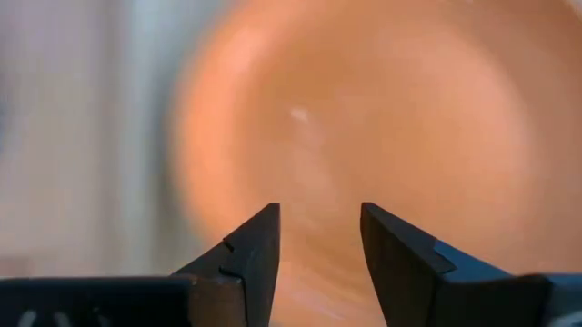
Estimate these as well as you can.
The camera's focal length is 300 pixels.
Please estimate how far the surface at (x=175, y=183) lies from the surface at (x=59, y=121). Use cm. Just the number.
9.9
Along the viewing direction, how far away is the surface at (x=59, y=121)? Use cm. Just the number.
20.0
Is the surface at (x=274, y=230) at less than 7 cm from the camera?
nope
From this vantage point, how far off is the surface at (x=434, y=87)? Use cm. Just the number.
19.2
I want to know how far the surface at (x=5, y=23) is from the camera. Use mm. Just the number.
227
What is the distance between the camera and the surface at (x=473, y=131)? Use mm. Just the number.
183
